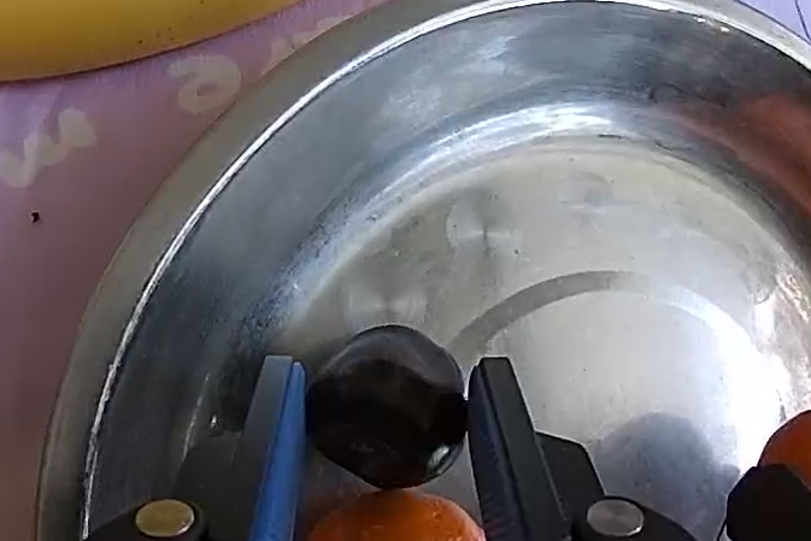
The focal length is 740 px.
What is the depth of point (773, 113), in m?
0.168
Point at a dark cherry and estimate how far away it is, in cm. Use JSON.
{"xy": [386, 399], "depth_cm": 11.9}
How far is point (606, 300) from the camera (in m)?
0.166
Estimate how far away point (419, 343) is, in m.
0.128
